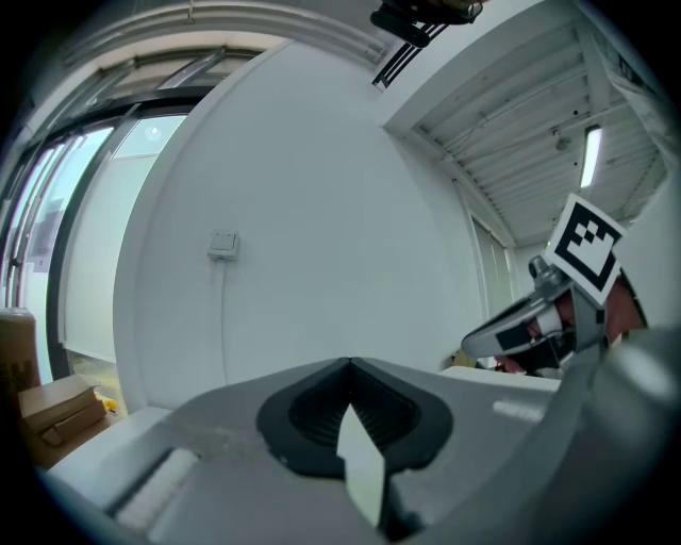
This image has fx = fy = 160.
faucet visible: No.
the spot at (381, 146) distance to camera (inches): 35.2
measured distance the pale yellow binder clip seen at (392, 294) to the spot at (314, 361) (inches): Not in this picture.
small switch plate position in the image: (223, 246)
